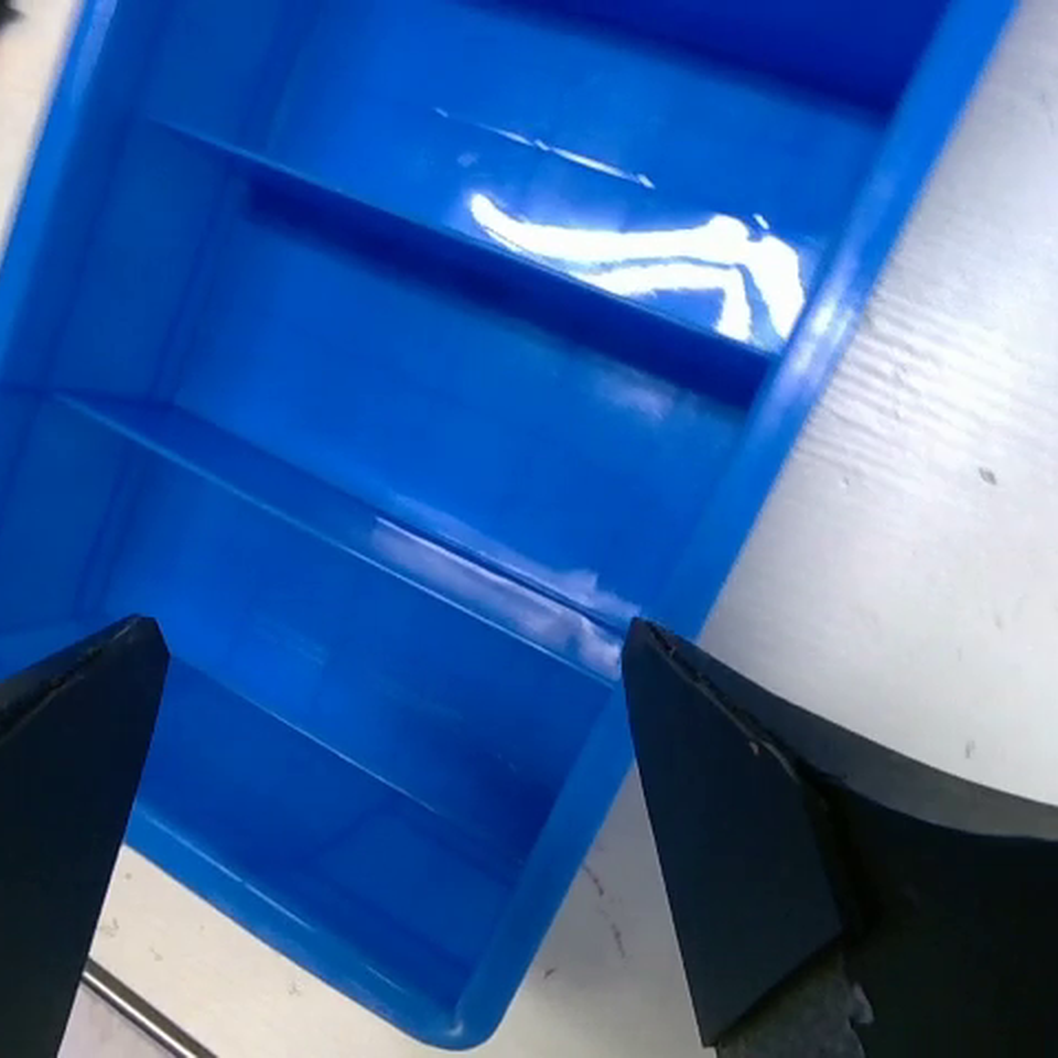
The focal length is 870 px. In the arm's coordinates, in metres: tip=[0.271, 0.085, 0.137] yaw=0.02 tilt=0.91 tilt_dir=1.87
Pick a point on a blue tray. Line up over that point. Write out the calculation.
Blue tray: pixel (415, 331)
Where the gripper would land: (514, 596)
Error right in the picture ≈ -0.039 m
Error up in the picture ≈ 0.080 m
Picture right, in the arm's axes = (cos(yaw), sin(yaw)) = (cos(0.02), sin(0.02)) = (1.000, 0.020)
Picture up, in the arm's axes = (-sin(yaw), cos(yaw)) = (-0.020, 1.000)
Move = error right × picture right + error up × picture up = -0.039 × (1.000, 0.020) + 0.080 × (-0.020, 1.000) = (-0.041, 0.079) m
Target = tip + move = (0.271, 0.085) + (-0.041, 0.079) = (0.230, 0.164) m
Distance to move = √((-0.041)² + 0.079²) = 0.089 m
Lined up before the move (within 0.02 m)? 0.089 ≥ 0.02, so no
